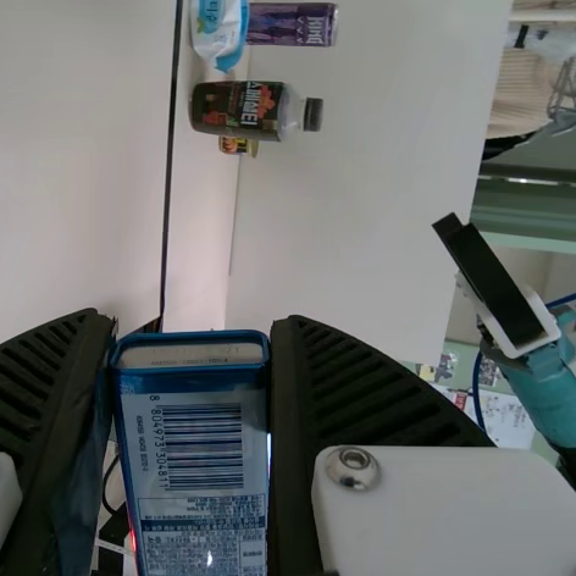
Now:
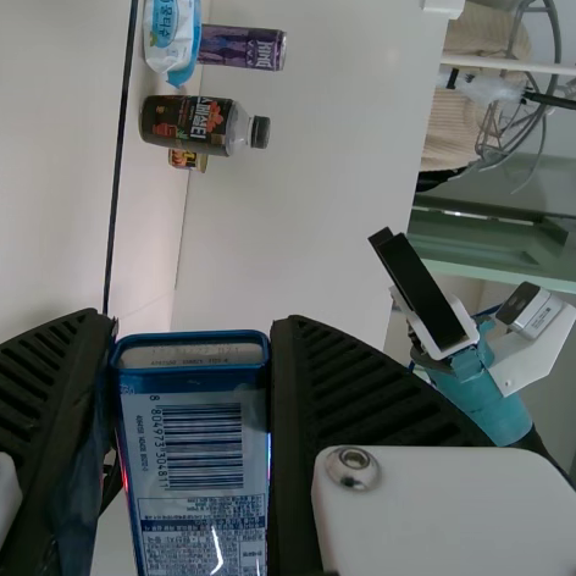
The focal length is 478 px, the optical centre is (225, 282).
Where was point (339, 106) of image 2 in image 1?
[396, 79]
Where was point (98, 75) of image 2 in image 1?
[147, 68]
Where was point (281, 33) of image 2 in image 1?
[332, 6]
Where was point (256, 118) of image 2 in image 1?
[309, 100]
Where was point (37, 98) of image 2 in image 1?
[89, 98]
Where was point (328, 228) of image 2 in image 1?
[386, 209]
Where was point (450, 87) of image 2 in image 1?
[519, 46]
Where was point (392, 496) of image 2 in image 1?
on the gripper
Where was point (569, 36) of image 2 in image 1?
out of view
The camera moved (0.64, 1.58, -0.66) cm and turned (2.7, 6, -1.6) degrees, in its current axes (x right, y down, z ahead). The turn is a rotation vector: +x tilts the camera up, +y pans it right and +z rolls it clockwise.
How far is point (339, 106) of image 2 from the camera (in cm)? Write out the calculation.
In image 1: (396, 79)
Lens distortion: small
With the camera's turn undone = (396, 79) rotated by (-2.7, -6, 1.6) degrees = (344, 115)
Shift in y = 115 - 106 = 9 px, too small to triangulate
Depth by eye ≈ 77.9 cm
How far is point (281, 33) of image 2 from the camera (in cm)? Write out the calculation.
In image 1: (332, 6)
Lens distortion: small
With the camera's turn undone = (332, 6) rotated by (-2.7, -6, 1.6) degrees = (285, 42)
Shift in y = 42 - 33 = 9 px, too small to triangulate
Depth by eye ≈ 65.2 cm
